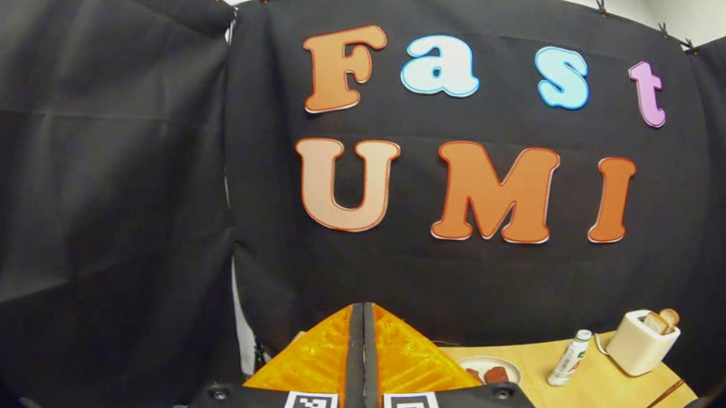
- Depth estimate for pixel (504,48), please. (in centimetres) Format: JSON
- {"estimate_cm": 74.4}
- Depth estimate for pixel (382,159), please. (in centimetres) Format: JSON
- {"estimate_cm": 87.4}
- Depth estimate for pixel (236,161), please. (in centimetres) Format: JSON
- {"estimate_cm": 99.5}
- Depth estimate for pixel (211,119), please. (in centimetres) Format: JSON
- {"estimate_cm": 90.5}
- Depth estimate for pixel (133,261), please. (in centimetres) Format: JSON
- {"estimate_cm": 61.8}
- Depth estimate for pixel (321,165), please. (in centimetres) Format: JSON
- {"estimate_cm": 93.3}
